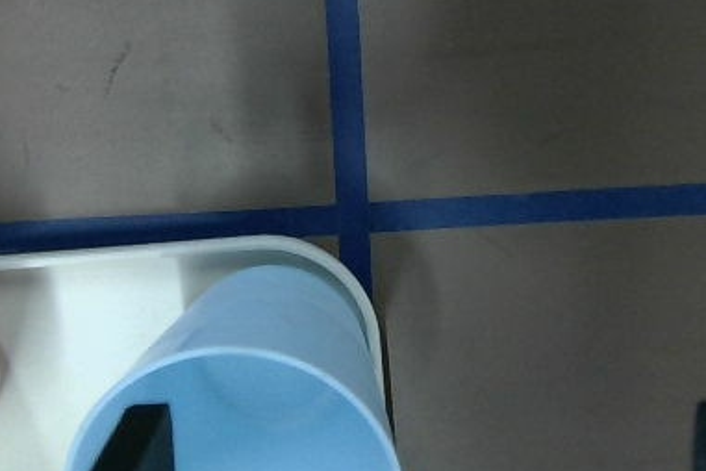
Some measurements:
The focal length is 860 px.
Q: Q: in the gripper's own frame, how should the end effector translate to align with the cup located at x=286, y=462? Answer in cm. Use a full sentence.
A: The end effector points straight at the cup located at x=286, y=462 after shifting 4.0 centimeters to the left and 5.9 centimeters down.
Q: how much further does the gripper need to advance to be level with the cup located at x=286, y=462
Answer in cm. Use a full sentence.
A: In the gripper's forward direction, the gap from the tips to the cup located at x=286, y=462 measures 9.2 centimeters.
